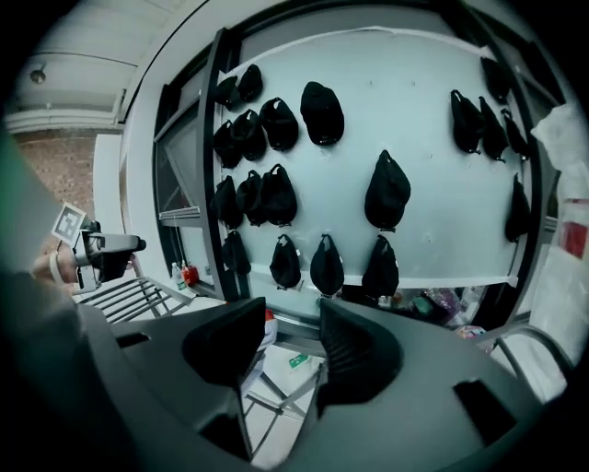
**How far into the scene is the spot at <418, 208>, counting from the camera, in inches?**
16.0 inches.

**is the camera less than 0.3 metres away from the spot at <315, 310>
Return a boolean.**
False

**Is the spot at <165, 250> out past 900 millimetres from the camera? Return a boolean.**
True

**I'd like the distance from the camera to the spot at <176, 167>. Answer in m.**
1.130 metres.

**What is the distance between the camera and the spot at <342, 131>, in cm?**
44.7 centimetres.

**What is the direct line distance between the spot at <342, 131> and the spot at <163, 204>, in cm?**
160.3 centimetres.

